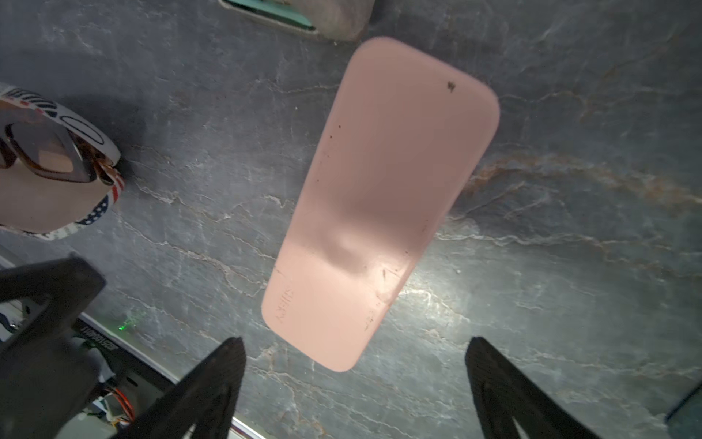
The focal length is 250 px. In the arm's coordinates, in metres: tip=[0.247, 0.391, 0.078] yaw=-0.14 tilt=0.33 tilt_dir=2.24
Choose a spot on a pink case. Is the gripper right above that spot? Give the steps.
Pink case: pixel (410, 128)
Going straight down, the gripper lands at: (368, 305)
Offset right in the image ≈ 0.017 m
Offset up in the image ≈ 0.079 m
Image right, in the arm's axes = (cos(yaw), sin(yaw)) = (cos(-0.14), sin(-0.14)) = (0.990, -0.140)
Image up, in the arm's axes = (-sin(yaw), cos(yaw)) = (0.140, 0.990)
Move = offset right × image right + offset up × image up = 0.017 × (0.990, -0.140) + 0.079 × (0.140, 0.990) = (0.028, 0.076) m
New position = tip + move = (0.247, 0.391) + (0.028, 0.076) = (0.275, 0.467) m
Length of the move = √(0.028² + 0.076²) = 0.081 m
Lined up (within 0.02 m)? 0.081 ≥ 0.02, so no
